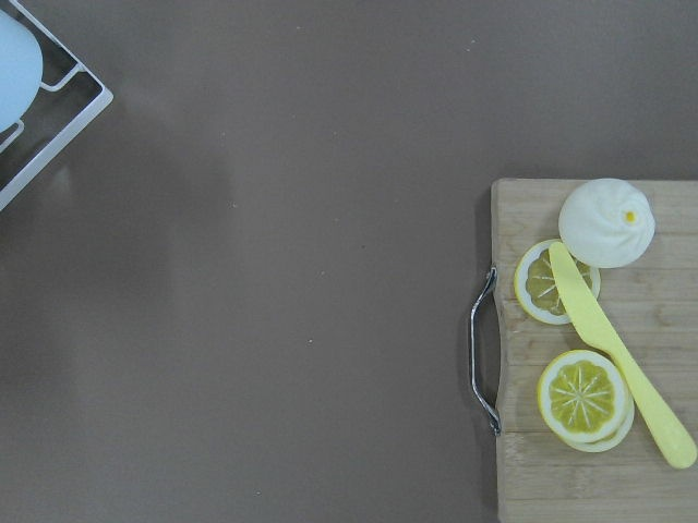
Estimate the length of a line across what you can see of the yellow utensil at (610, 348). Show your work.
Physical size: about 16.6 cm
Opposite edges: (550, 257), (688, 466)
Size in pixels = sqrt((688 - 550)^2 + (466 - 257)^2) = 250 px
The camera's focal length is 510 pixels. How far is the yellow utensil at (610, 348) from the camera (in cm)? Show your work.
Distance from the camera = focal length * physical size / size in pixels = 510 * 16.6 / 250 = 33.9 cm
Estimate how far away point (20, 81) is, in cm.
26.6
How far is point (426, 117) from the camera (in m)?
0.369
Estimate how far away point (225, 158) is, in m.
0.362
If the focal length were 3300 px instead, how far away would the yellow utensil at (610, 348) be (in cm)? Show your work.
Distance from the camera = focal length * physical size / size in pixels = 3300 * 16.6 / 250 = 219.1 cm
